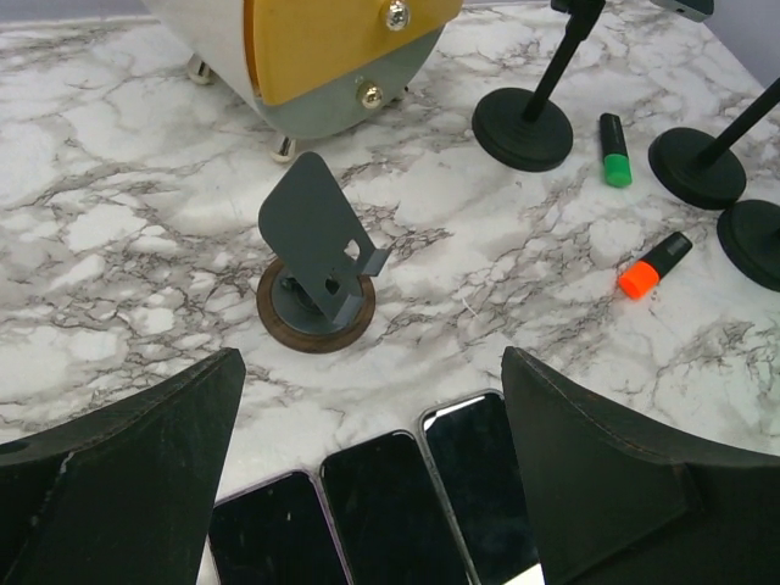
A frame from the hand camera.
<question>From the wrist camera's view, on which side of the gripper, right or left, could another object sit without sharing the brown disc's side?</question>
<answer>Right</answer>
<question>Which gripper side, left or right, should face the brown disc for a sideways push, as the camera sees it?</question>
<answer>Left</answer>
<question>If objects in the photo were listed from top to bottom, which of the phone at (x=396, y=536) or the brown disc would come earlier?</question>
<answer>The brown disc</answer>
<question>A scan reads the image's pixels row by row starting from the bottom. Which does it reach first, the phone or the brown disc?</question>
<answer>The phone</answer>
